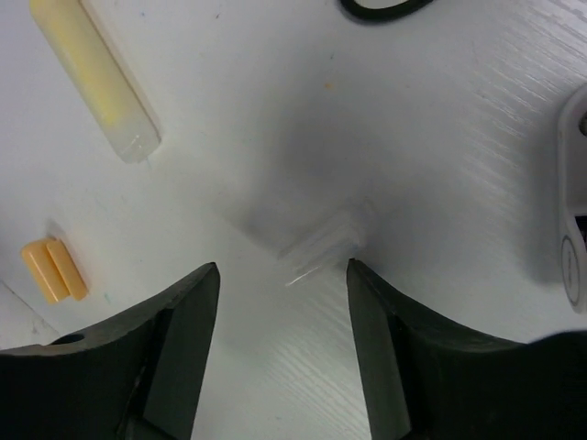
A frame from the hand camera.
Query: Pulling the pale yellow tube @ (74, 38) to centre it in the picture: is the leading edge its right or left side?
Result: right
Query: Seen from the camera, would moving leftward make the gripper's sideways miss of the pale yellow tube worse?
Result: no
